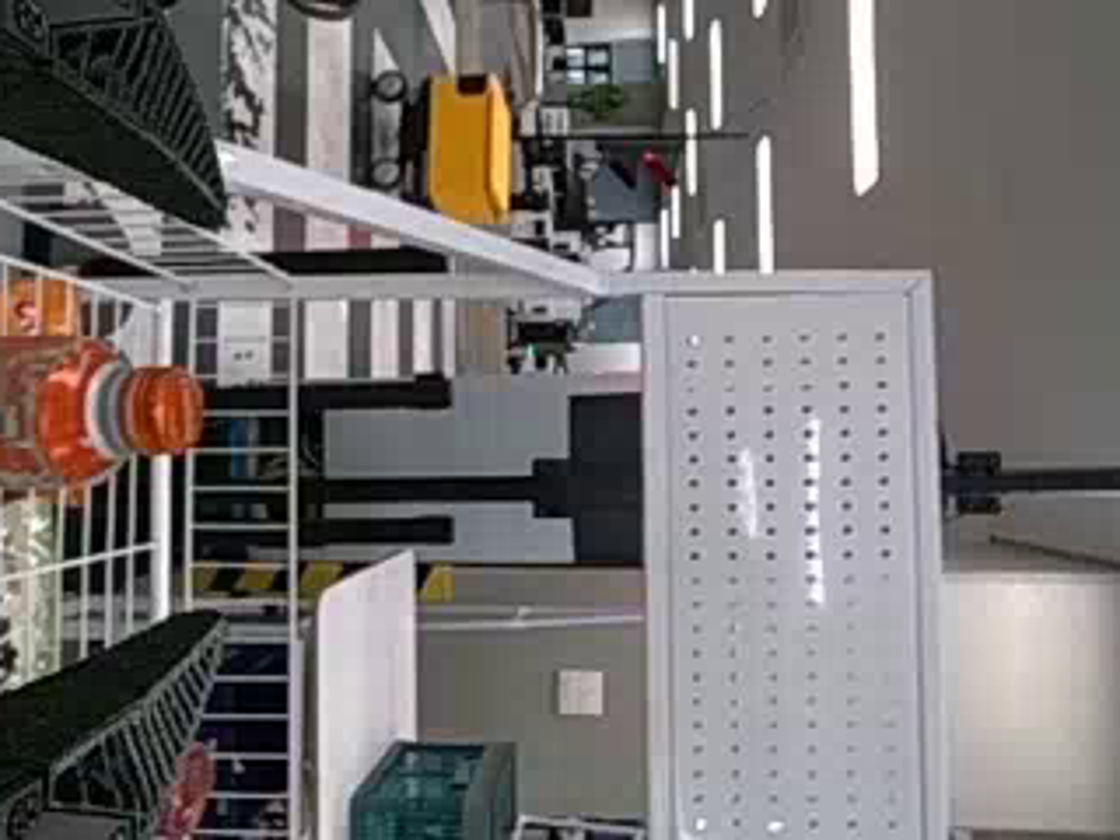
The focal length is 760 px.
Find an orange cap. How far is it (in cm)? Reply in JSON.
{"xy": [162, 404], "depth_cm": 31.0}
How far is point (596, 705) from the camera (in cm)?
212.2
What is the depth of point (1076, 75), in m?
2.332
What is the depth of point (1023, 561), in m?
2.179
